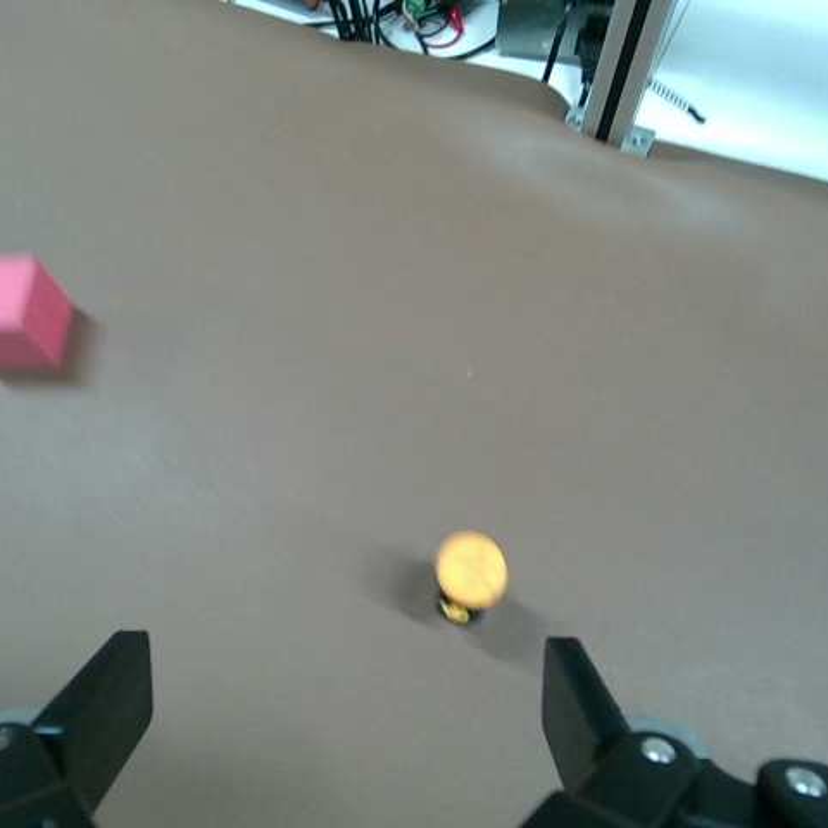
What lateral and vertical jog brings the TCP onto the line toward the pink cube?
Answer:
Just 0.260 metres left and 0.113 metres up.
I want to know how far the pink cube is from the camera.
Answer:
It's roughly 0.468 metres from the lens.
